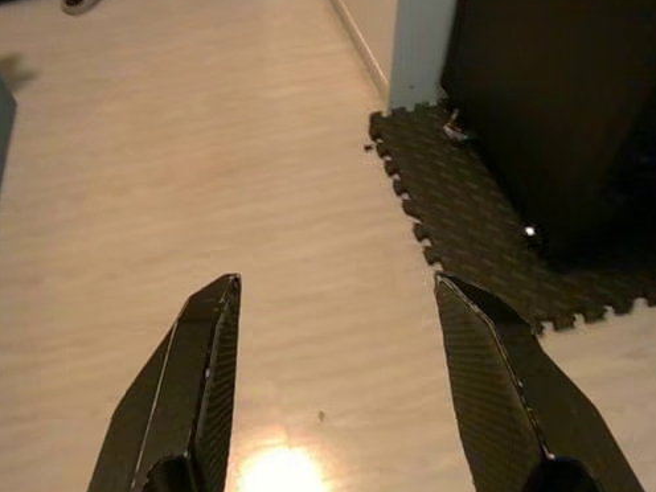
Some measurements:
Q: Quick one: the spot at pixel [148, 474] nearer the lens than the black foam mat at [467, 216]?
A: yes
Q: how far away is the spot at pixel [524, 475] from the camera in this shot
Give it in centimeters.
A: 7.4 centimeters
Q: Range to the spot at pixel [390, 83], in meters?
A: 1.137 meters
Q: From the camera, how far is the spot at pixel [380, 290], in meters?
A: 0.966 meters
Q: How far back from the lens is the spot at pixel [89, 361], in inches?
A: 35.4 inches
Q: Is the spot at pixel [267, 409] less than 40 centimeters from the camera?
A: no
